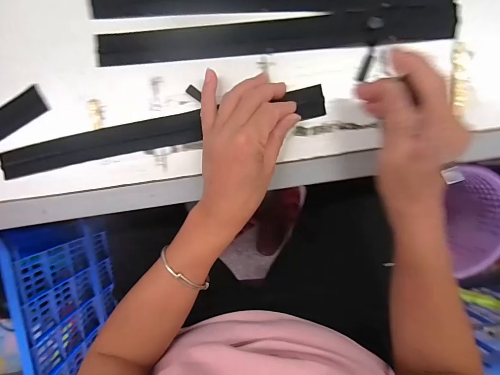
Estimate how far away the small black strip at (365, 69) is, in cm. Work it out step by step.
Edge pixels: (370, 54), (359, 81)
Real span ≈ 2.9 cm
Apparent span = √((370 − 359)² + (81 − 54)²) = 29 px
Focal length ≈ 320 px
Distance = focal length × real span ÷ apparent span = 320 × 2.9 ÷ 29 = 32.0 cm
